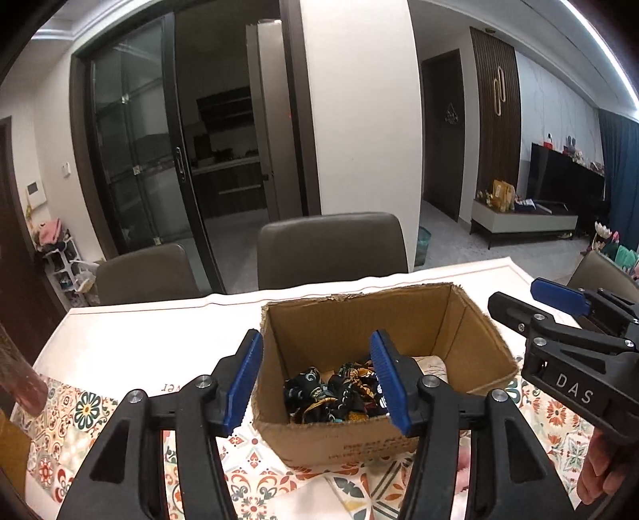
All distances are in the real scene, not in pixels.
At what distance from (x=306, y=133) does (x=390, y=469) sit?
4.083 feet

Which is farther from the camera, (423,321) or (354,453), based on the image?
(423,321)

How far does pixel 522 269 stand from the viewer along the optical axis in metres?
1.631

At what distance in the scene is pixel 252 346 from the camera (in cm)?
10.2

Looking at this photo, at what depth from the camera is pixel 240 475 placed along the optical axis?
0.700 ft

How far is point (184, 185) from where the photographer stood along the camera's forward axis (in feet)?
3.925

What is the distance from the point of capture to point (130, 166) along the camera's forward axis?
1.088 metres

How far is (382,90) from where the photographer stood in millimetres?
945

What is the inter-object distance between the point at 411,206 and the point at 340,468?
1338 mm

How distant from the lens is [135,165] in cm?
109.2

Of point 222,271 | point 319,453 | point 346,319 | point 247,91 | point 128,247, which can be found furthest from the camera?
point 247,91

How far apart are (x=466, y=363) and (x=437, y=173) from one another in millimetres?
3192

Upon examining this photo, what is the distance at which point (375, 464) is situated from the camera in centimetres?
22.0

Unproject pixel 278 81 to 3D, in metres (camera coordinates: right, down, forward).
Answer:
(-0.207, -1.028, 1.027)

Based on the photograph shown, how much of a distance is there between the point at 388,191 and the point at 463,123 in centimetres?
179.8

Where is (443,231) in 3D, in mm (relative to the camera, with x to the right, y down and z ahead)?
(1347, -435, 2334)

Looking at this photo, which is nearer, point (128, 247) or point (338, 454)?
point (338, 454)
